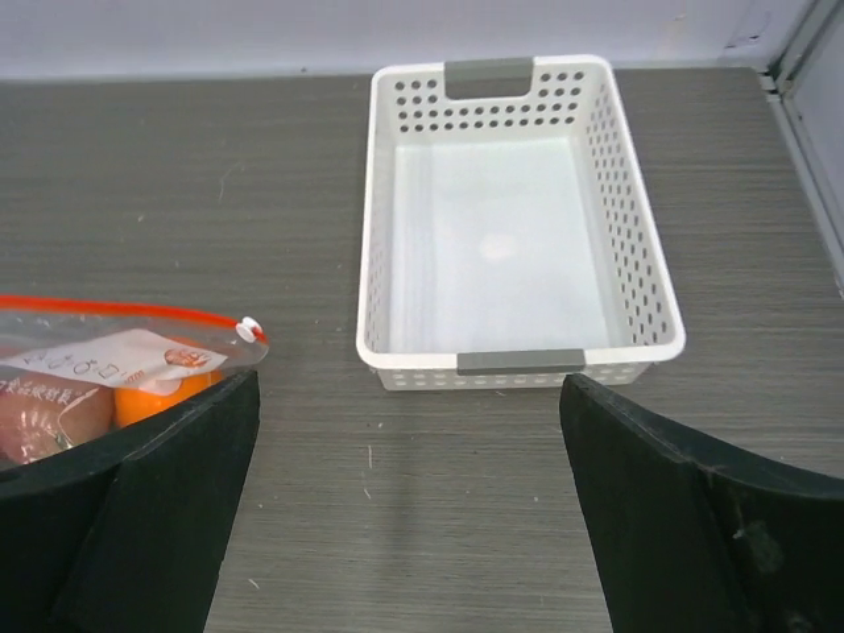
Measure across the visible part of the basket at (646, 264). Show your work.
Real size ≈ 20.6 cm
Edge pixels: (363, 227), (653, 218)
Size in pixels = √((653 − 363)² + (227 − 218)²) = 290 px
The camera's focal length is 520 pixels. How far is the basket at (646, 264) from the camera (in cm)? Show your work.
Depth = focal length × real size ÷ size in pixels = 520 × 20.6 ÷ 290 = 36.9 cm
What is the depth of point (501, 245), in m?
0.46
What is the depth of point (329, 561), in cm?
35.2
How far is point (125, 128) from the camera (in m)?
0.58
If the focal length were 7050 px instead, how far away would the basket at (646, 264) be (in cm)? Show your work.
Depth = focal length × real size ÷ size in pixels = 7050 × 20.6 ÷ 290 = 500.8 cm
